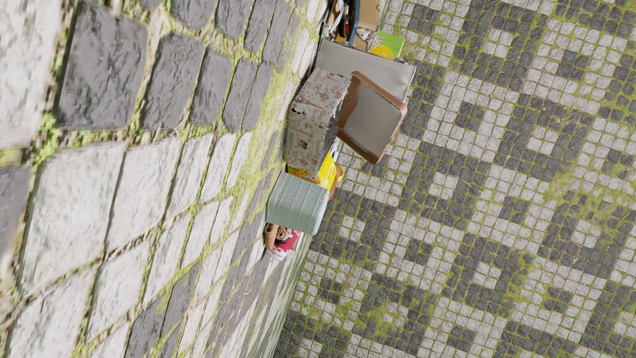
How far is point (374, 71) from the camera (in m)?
0.917
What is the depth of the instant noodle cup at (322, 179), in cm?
104.1
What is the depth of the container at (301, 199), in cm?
95.8
